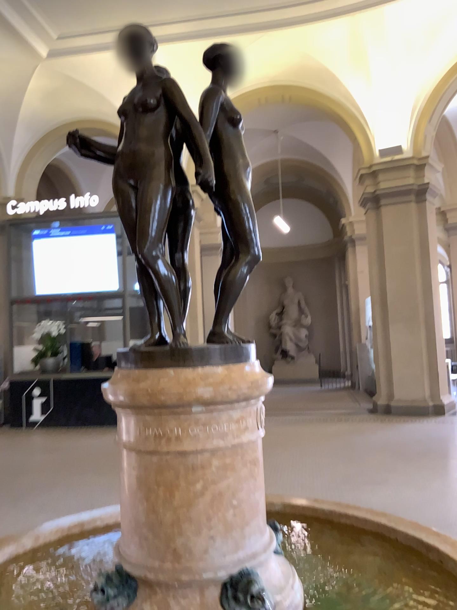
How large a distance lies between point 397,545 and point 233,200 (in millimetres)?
1485

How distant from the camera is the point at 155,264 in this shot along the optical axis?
1461 millimetres

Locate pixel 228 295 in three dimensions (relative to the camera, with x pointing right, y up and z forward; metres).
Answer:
(0.00, 0.02, 1.56)

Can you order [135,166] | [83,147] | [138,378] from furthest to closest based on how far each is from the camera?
1. [83,147]
2. [135,166]
3. [138,378]

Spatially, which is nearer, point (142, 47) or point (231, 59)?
point (142, 47)

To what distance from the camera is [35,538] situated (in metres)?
2.09

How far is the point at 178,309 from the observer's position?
4.91 feet

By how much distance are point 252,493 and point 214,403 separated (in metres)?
0.31

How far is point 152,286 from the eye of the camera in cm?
148

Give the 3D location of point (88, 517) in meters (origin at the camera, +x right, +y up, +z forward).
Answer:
(-0.63, -0.95, 2.26)

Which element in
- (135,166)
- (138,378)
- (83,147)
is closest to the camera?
(138,378)

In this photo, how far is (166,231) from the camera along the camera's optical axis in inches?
68.1

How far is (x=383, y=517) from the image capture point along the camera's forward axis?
2.08 metres

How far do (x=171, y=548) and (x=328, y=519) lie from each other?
42.1 inches

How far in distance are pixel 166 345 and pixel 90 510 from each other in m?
1.30

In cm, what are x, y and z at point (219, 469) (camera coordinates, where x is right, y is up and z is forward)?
(-3, -46, 141)

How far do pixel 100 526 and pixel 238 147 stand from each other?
170cm

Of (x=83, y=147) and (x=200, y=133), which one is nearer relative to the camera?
(x=200, y=133)

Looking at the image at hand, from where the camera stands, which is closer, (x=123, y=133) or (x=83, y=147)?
(x=123, y=133)

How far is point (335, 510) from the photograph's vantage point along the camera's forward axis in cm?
221

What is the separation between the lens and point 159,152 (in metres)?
1.47

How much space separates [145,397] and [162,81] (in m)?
0.93

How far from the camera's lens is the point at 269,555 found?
155cm
